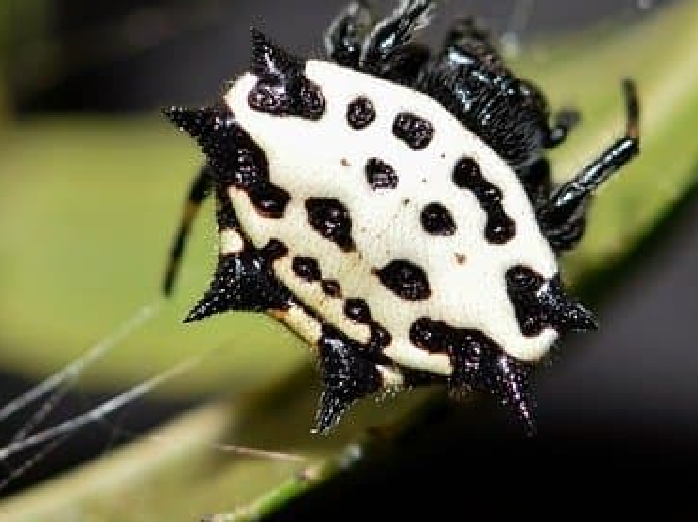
From this photo, how wide is the spiny orb-weaver spider? I need it in millimeters.
=> 11 millimetres
Find the depth of the spiny orb-weaver spider.
(1) 39 millimetres
(2) 94 millimetres
(3) 60 millimetres
(4) 146 millimetres
=> 3
